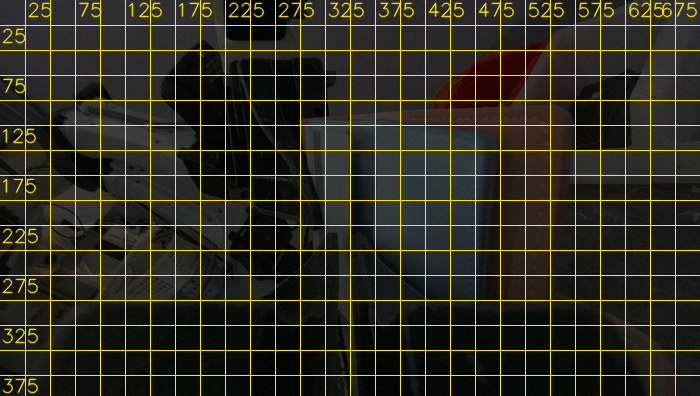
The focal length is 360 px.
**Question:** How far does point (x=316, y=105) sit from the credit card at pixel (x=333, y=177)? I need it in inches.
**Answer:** around 3.6 in

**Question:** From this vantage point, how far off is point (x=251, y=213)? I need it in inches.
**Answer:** around 20.4 in

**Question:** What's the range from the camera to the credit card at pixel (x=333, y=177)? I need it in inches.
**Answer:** around 6.3 in

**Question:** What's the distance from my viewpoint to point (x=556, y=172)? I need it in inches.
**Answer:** around 3.4 in

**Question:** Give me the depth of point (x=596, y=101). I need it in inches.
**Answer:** around 14.6 in

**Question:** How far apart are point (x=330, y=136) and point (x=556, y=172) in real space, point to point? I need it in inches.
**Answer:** around 3.7 in

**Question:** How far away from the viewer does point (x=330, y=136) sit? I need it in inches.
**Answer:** around 6.2 in

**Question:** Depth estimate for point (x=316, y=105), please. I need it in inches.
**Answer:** around 9.2 in

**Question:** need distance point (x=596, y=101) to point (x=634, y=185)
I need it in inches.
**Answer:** around 4.6 in

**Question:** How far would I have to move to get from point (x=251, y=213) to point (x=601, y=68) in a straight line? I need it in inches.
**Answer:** around 18.4 in

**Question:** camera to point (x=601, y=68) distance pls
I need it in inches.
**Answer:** around 15.3 in

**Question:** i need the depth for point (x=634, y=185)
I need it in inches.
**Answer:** around 11.9 in

